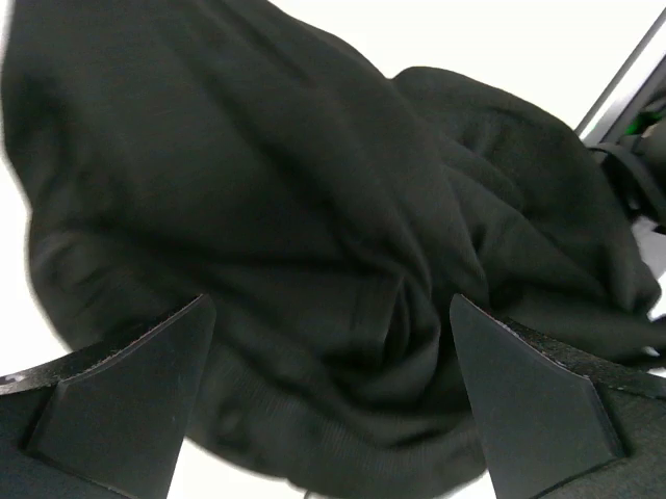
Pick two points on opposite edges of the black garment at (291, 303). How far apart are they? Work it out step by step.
Actual size ≈ 19.0 cm
Opposite edges: (232, 460), (379, 73)
Apparent size = √((379 − 232)² + (460 − 73)²) = 414 px
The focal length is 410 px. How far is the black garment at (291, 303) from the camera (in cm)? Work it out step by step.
Distance from the camera = focal length × actual size / apparent size = 410 × 19.0 / 414 = 18.8 cm
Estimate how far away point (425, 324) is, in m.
0.190
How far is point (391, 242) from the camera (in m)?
0.181
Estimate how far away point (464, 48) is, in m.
0.182
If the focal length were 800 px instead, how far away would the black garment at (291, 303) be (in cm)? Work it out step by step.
Distance from the camera = focal length × actual size / apparent size = 800 × 19.0 / 414 = 36.7 cm
